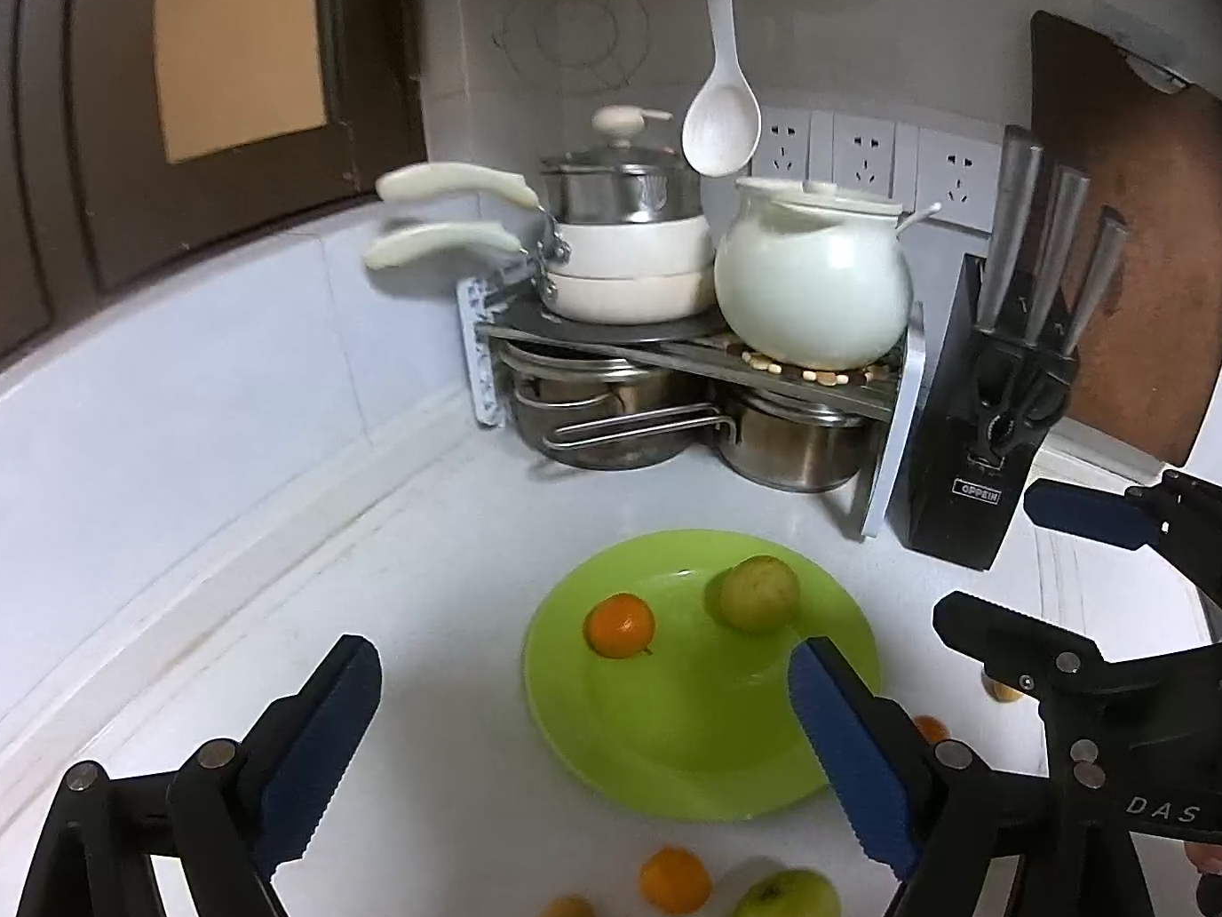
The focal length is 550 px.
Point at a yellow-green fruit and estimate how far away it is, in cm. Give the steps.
Location: (760, 593)
Edges: (758, 555), (758, 633)
Size in the image = 633 - 555 = 78 px
Physical size ≈ 4.8 cm
Distance from the camera = focal length * physical size / size in the image = 550 * 4.8 / 78 = 33.8 cm
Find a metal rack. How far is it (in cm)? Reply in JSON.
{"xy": [680, 351], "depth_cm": 40.8}
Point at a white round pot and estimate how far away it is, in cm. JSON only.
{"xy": [813, 289], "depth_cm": 31.6}
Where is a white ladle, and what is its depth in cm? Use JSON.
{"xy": [722, 120], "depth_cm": 36.3}
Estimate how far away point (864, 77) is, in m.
0.349
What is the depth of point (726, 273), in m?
0.359
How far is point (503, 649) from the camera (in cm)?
34.7
